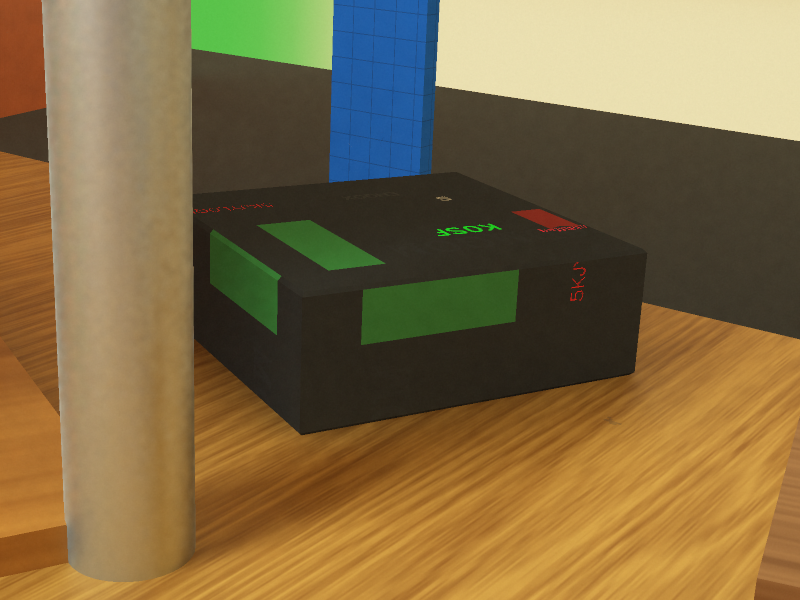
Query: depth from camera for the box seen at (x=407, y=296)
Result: 24.7 cm
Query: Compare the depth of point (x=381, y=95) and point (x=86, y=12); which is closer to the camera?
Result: point (x=86, y=12)
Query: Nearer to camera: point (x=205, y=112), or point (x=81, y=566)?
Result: point (x=81, y=566)
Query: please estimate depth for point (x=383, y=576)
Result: 19.9 cm
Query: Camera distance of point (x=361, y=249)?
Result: 26.5 cm
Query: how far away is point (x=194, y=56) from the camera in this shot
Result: 568.7 cm
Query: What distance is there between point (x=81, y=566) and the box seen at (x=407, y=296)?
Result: 8.3 cm
